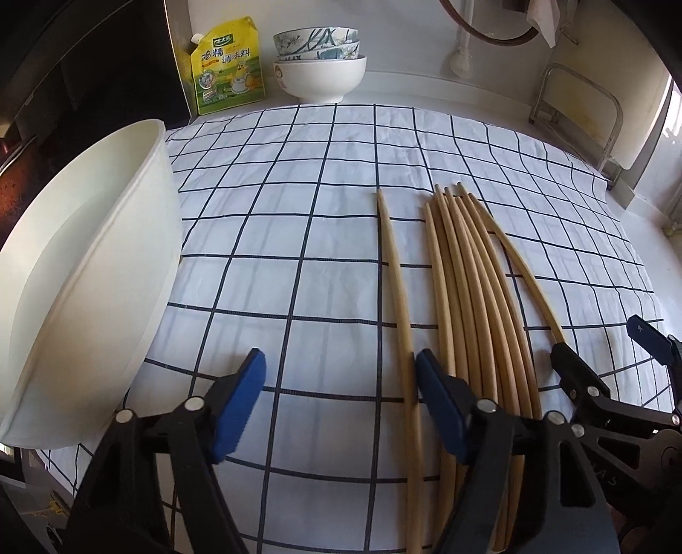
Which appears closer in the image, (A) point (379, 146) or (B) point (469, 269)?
(B) point (469, 269)

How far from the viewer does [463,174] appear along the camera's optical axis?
0.210 metres

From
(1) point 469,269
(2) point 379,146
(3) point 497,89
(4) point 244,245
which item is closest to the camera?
(1) point 469,269

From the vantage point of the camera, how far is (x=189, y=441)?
54 millimetres

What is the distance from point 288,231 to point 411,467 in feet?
0.504

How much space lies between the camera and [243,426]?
3.12 inches

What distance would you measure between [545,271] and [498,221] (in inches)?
2.15

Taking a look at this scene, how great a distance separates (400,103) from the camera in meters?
0.330

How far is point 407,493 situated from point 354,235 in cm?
14.8

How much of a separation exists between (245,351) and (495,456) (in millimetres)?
117

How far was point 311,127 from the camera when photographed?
0.252 meters

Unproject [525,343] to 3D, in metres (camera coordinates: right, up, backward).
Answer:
(0.104, -0.032, -0.117)

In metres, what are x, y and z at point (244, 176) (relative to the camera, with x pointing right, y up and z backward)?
(-0.086, 0.098, -0.209)

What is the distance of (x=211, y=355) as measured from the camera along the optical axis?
0.401 feet

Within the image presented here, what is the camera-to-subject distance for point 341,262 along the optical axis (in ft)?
0.500

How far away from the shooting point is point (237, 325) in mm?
132

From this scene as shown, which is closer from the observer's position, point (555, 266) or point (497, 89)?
point (555, 266)

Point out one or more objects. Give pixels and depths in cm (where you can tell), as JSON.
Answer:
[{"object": "checked cloth", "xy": [277, 239], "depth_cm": 16.4}, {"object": "white basin", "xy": [85, 273]}]
